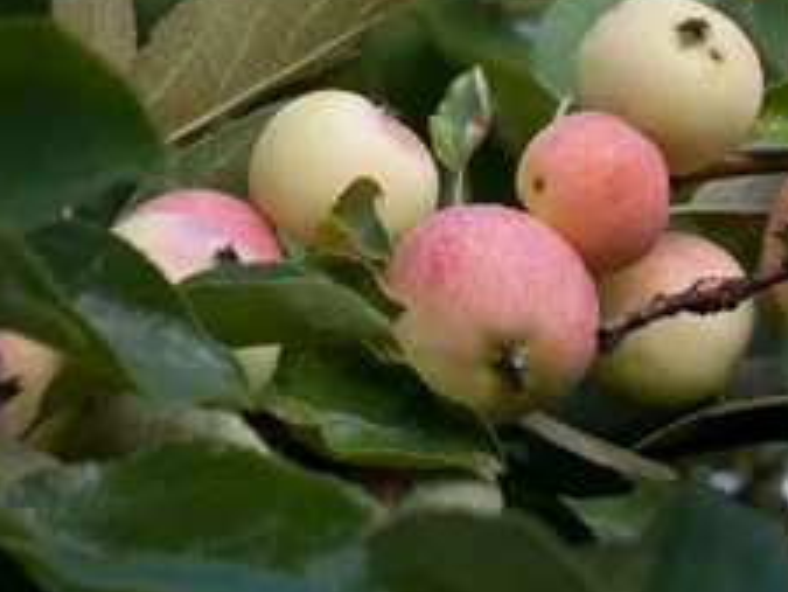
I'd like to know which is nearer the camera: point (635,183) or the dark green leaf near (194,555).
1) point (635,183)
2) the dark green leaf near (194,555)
2
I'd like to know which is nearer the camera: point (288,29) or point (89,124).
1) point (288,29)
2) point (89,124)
2
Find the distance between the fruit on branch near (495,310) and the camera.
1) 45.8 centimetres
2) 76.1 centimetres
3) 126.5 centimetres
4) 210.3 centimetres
2
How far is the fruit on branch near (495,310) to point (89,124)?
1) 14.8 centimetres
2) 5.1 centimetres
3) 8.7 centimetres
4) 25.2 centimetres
1
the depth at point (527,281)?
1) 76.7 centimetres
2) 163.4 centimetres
1
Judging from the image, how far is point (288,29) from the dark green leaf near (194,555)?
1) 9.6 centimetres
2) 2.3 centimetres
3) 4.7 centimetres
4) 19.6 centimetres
4
